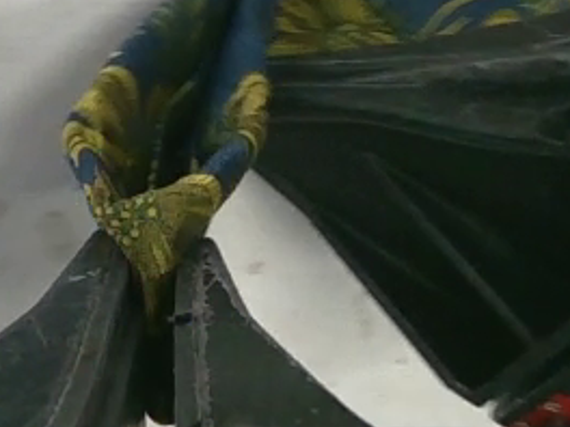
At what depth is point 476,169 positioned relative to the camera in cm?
17.0

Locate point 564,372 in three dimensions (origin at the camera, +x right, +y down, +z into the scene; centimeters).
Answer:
(4.9, 2.8, 17.3)

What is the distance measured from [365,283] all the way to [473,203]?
0.104 feet

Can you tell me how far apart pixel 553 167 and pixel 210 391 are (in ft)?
0.310

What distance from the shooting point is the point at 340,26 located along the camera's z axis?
208mm

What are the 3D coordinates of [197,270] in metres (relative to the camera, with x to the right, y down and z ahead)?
(-0.012, 0.007, 0.123)

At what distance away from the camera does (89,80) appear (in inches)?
7.58

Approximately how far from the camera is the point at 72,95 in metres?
0.191

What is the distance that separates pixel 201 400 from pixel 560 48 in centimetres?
10.7

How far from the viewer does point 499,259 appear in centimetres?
17.8

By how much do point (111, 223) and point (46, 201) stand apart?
0.223ft

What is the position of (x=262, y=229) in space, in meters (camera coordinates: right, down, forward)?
(-0.006, 0.004, 0.227)

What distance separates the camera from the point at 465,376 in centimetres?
18.8

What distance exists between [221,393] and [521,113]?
3.66 inches

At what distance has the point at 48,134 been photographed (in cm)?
19.1

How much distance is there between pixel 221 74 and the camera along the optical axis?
0.177 m

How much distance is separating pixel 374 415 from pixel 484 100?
0.410 ft

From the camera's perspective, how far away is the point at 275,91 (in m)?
0.184
